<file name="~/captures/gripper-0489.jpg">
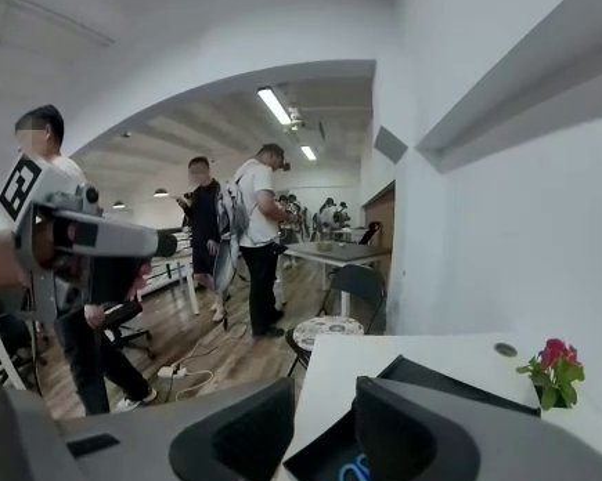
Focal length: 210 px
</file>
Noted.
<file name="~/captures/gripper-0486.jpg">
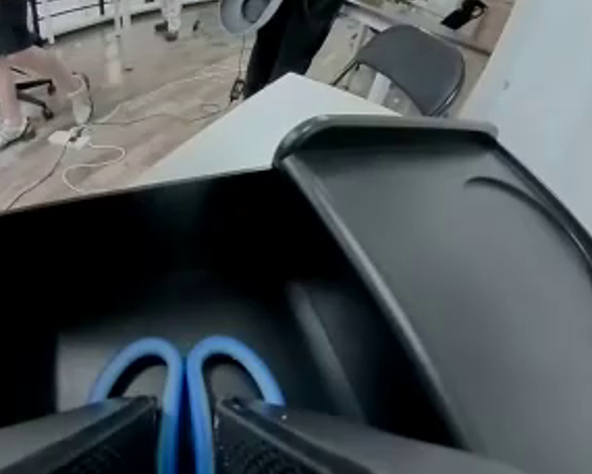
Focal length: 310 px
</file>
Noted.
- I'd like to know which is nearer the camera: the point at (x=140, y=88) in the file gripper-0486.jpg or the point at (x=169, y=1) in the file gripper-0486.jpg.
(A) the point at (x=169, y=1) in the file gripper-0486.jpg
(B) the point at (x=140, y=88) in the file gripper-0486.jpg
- B
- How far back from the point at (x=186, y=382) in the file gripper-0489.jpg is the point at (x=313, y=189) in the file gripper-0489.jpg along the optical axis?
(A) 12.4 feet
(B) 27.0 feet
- A
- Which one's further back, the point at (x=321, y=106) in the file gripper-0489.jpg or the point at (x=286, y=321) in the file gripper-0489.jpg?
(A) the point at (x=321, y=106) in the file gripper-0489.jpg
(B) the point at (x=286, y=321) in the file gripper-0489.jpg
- A
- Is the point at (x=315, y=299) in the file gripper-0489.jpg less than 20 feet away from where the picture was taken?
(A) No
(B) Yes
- B
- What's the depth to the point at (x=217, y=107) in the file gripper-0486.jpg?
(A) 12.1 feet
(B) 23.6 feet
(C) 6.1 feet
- C
